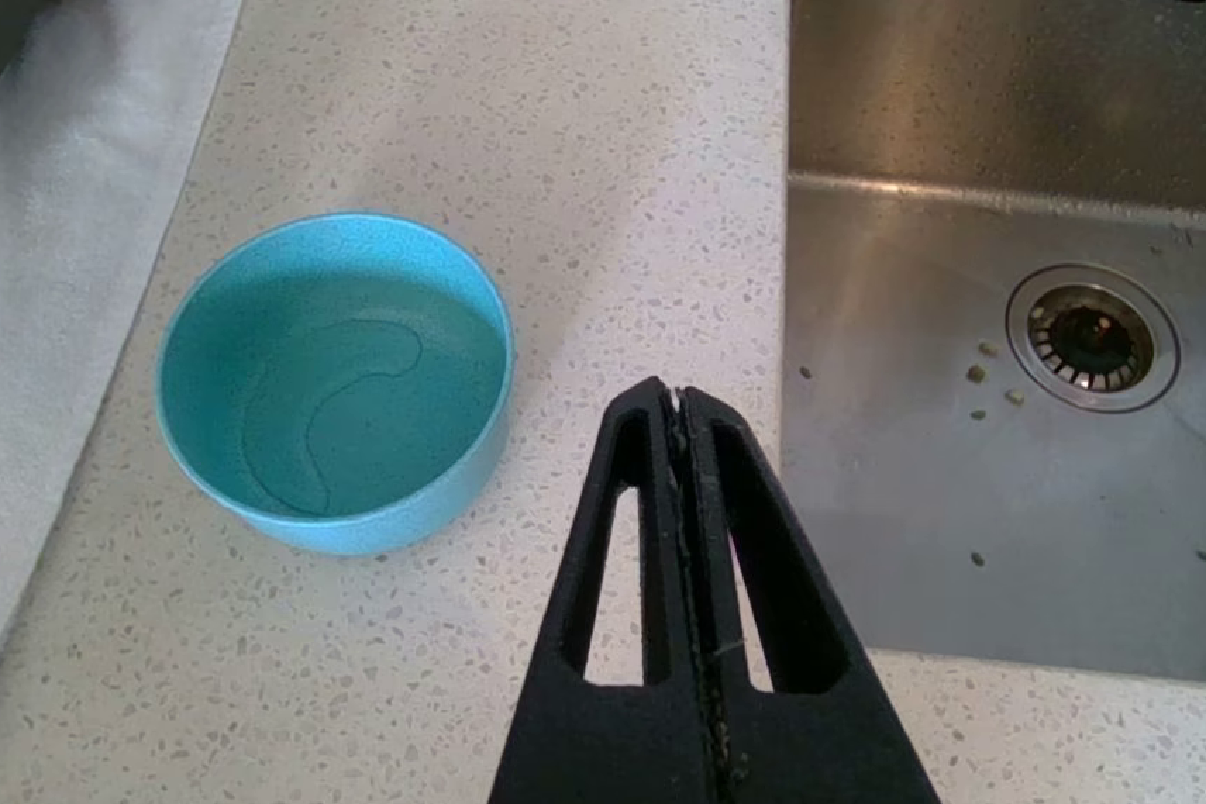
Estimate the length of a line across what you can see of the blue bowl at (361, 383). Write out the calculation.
Physical size ~ 11.5 cm
Opposite edges: (158, 364), (507, 398)
Apparent size = sqrt((507 - 158)**2 + (398 - 364)**2) = 351 px
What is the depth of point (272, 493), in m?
0.321
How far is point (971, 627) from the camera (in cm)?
55.8
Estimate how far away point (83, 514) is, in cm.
32.4
